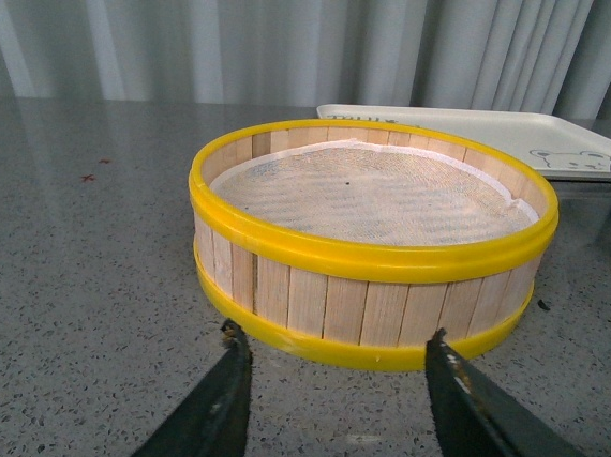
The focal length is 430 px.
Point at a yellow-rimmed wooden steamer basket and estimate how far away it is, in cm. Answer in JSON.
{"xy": [337, 302], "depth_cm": 18.8}
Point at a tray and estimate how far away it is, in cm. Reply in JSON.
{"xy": [564, 150], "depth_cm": 56.7}
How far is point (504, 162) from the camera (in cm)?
29.5
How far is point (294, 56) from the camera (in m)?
0.690
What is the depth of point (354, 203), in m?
0.304
